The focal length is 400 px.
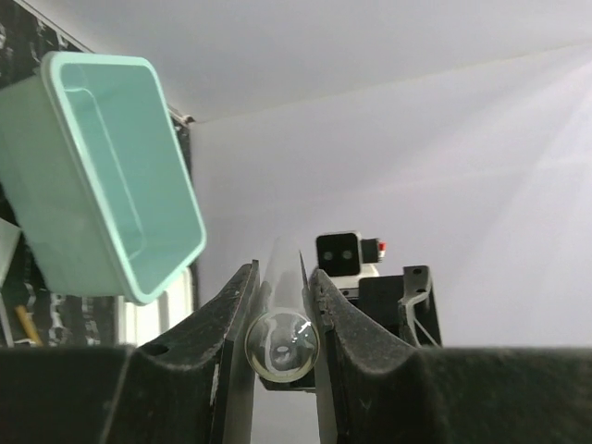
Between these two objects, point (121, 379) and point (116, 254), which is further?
point (116, 254)

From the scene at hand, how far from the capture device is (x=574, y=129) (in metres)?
0.80

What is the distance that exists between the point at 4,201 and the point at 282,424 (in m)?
0.67

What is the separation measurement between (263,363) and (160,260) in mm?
526

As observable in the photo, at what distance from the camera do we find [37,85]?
391mm

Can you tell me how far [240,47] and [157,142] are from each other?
0.27 m

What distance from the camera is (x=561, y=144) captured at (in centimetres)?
79.5

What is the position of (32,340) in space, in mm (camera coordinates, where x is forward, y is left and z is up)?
(470, 317, -143)

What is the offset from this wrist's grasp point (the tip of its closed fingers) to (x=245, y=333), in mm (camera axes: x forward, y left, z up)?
(-65, 6, -4)

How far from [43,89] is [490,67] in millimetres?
840

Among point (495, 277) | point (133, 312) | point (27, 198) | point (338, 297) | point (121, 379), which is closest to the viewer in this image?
point (121, 379)

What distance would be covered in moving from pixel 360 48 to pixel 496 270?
509mm

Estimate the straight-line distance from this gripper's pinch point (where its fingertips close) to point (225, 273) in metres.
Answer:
0.79

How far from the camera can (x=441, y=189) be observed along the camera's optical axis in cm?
83.8

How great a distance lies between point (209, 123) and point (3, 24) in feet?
1.72

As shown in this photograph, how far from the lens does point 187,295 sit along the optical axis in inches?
31.83

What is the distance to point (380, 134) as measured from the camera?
893 mm

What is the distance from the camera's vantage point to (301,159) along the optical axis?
0.93 metres

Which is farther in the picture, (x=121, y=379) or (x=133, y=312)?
(x=133, y=312)

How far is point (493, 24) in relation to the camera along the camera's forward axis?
0.75m

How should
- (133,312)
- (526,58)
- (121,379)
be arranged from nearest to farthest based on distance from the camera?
(121,379) → (133,312) → (526,58)

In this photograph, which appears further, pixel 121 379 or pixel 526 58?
pixel 526 58

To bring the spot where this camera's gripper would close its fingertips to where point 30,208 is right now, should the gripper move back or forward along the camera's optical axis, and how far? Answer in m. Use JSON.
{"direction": "forward", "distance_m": 0.307}

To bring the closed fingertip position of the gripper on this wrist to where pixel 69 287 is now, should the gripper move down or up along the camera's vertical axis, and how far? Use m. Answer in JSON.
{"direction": "down", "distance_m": 0.061}

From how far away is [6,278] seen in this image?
453mm

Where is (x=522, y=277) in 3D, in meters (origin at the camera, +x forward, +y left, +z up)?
(0.768, -0.435, -0.108)

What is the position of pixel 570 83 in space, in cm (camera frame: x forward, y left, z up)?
(81.3, -55.7, 28.1)
